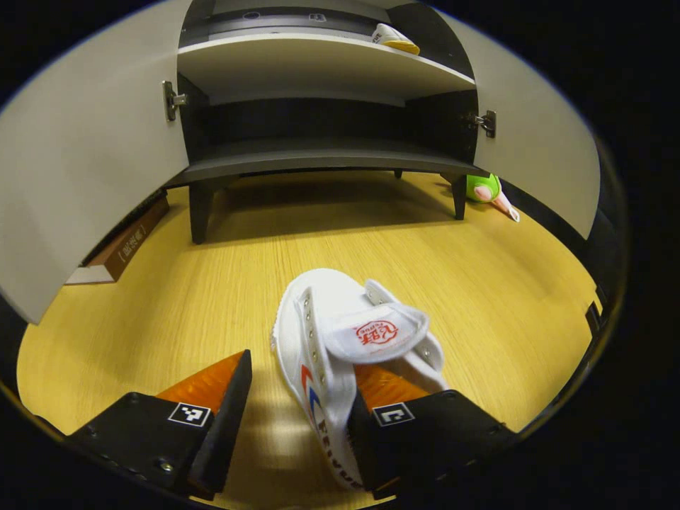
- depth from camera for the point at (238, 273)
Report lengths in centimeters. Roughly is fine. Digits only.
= 25
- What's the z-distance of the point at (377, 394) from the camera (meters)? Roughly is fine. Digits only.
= 0.09
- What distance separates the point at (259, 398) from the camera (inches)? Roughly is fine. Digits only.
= 5
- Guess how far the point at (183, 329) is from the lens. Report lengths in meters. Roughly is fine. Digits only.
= 0.18
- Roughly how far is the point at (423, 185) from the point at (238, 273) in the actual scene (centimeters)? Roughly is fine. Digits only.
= 50
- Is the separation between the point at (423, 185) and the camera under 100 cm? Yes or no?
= yes
